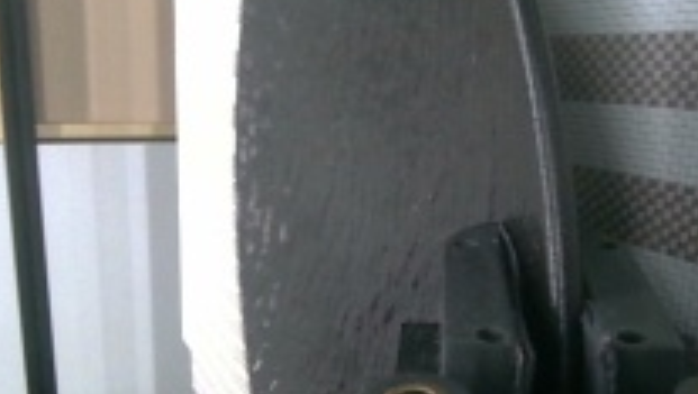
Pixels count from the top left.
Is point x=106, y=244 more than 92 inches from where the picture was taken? Nope
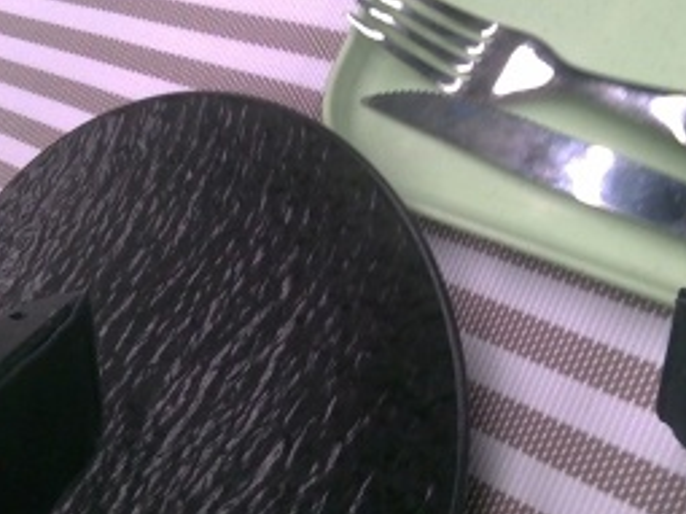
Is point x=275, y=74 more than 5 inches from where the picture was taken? Yep
